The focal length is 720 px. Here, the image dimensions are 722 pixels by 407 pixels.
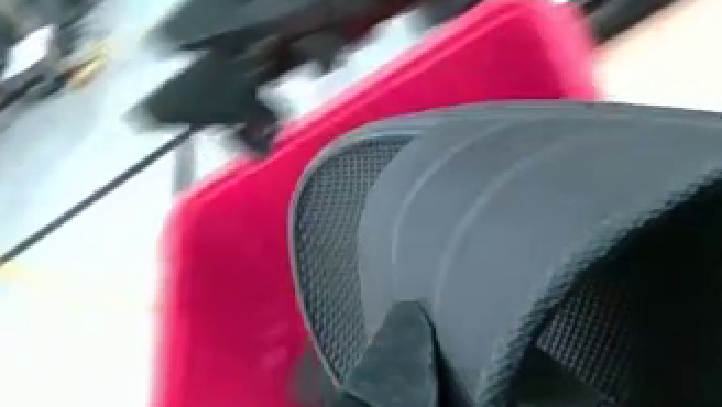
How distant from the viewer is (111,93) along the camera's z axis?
12.577 ft

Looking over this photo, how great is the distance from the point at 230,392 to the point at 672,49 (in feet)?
1.837

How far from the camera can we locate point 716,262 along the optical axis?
0.136 meters

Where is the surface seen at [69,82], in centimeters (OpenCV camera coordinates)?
(-173.4, -72.0, 430.5)

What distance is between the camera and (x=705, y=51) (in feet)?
2.280

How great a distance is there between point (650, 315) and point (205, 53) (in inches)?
10.95

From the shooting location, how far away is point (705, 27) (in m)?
0.709

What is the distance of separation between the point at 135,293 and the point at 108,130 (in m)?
1.204

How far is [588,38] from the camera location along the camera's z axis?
77.4 cm

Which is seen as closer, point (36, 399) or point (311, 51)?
point (311, 51)

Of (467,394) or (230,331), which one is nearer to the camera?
(467,394)

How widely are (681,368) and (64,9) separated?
17.531ft

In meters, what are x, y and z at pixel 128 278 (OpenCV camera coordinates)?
(-0.906, 0.293, 2.819)

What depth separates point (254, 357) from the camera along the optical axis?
29.06 inches

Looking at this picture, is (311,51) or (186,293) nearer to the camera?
(311,51)

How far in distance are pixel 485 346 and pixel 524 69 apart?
57.7cm

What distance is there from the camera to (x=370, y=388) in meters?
0.076

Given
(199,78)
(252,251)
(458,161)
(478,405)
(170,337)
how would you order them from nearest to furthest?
(478,405) → (458,161) → (199,78) → (170,337) → (252,251)

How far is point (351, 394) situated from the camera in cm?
7.5

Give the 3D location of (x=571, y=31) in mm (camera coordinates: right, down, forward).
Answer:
(159, -130, 533)

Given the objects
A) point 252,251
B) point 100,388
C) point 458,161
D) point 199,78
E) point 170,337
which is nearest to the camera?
point 458,161

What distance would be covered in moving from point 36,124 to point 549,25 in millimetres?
4240

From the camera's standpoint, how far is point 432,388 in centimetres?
7.7
